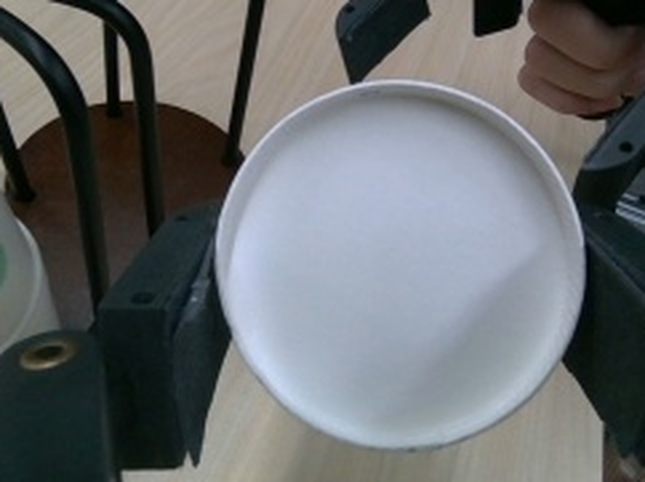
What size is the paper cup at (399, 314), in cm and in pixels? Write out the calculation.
Physical span ≈ 5.1 cm
Endpoints: (399, 83), (399, 448)
Span in the image = 448 - 83 = 365 px
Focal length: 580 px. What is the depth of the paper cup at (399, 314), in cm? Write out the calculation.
Depth = focal length · physical span / span in the image = 580 · 5.1 / 365 = 8.1 cm
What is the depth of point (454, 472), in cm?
21.8
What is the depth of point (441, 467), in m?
0.218
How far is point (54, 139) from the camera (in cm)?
26.7
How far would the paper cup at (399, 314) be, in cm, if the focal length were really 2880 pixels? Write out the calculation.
Depth = focal length · physical span / span in the image = 2880 · 5.1 / 365 = 40.2 cm
